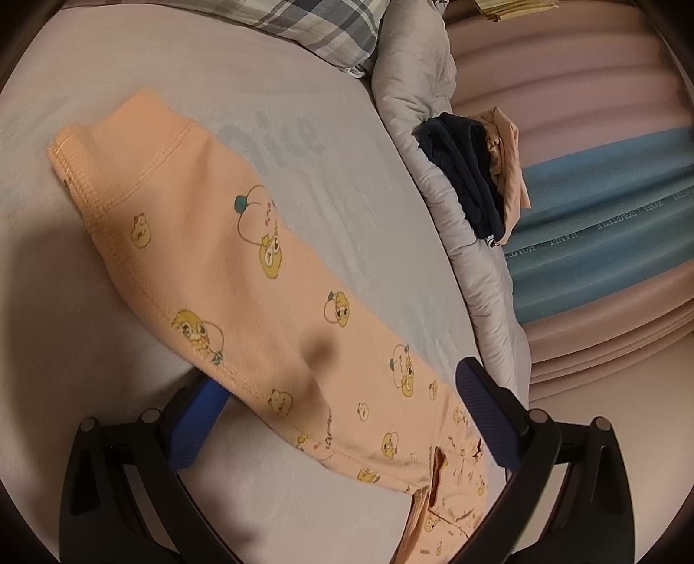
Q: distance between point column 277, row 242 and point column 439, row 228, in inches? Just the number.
15.6
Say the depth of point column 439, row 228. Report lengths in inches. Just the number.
18.3
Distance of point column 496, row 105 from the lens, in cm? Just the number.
83.8
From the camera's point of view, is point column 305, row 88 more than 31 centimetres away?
no
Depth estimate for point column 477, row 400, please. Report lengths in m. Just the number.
0.084
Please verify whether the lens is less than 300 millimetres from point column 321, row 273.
yes
